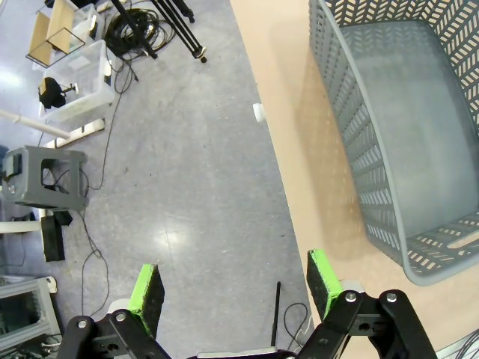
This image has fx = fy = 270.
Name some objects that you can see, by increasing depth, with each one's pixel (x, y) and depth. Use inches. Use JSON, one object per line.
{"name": "gray plastic basket", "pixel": [400, 78], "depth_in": 11.2}
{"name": "gray step stool", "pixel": [23, 167], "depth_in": 38.4}
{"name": "black tripod", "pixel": [177, 24], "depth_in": 38.9}
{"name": "clear plastic bin", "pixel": [87, 25], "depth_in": 53.2}
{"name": "coiled black cable", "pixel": [120, 38], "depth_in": 54.8}
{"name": "clear plastic bin", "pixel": [89, 67], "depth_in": 56.2}

